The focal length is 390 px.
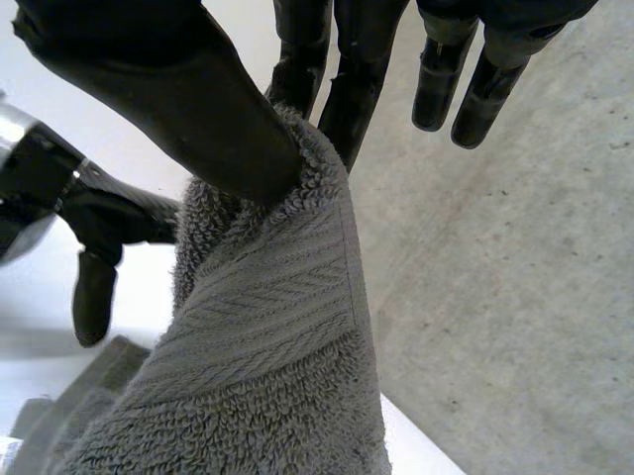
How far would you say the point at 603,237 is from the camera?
59.6 centimetres

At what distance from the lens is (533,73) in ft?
2.270

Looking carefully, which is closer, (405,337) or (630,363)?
(630,363)

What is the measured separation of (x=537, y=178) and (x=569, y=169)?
0.047m

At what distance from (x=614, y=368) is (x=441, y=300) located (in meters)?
0.263

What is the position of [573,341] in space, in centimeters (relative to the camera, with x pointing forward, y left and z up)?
(59.1, -39.7, -16.5)

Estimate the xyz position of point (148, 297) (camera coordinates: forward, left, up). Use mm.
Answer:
(584, 248, -95)

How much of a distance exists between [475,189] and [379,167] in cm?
20.1

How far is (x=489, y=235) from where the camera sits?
0.682 m

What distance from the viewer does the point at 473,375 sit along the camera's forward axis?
65.6 centimetres

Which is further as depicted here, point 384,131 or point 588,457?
point 384,131

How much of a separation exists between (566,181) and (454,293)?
260 mm

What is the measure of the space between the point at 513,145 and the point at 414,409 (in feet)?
1.647

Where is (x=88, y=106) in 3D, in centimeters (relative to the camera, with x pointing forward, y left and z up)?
(77.3, 44.9, 25.6)

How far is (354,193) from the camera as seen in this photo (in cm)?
83.9

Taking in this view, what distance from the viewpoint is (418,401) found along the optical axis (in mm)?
694

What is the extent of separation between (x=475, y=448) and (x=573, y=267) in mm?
333

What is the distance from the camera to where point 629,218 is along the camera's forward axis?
0.583m

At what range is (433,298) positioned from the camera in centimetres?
71.4

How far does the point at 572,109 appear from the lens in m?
0.649

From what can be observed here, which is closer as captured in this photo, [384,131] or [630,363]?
[630,363]
